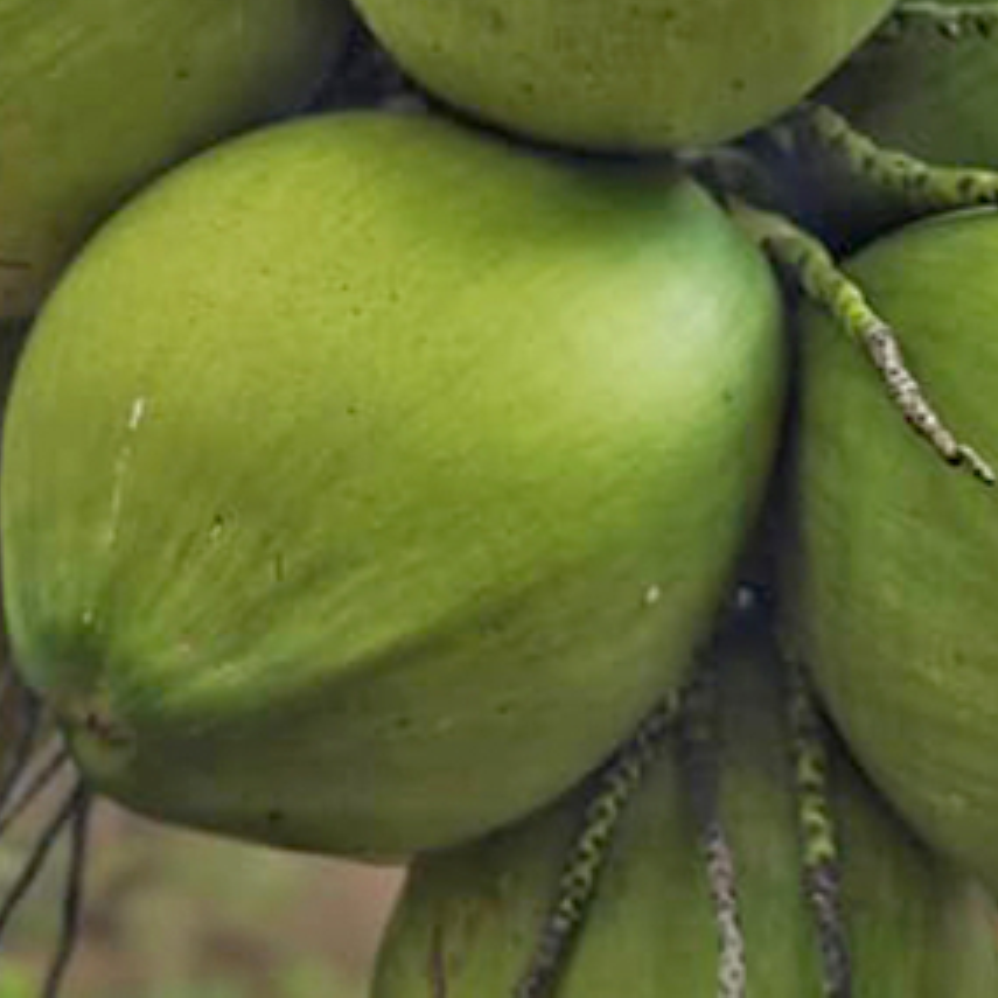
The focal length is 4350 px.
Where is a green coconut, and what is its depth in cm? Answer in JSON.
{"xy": [383, 477], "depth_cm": 106.7}
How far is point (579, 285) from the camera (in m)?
1.103
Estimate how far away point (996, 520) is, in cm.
108.5
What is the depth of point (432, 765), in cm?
109.2
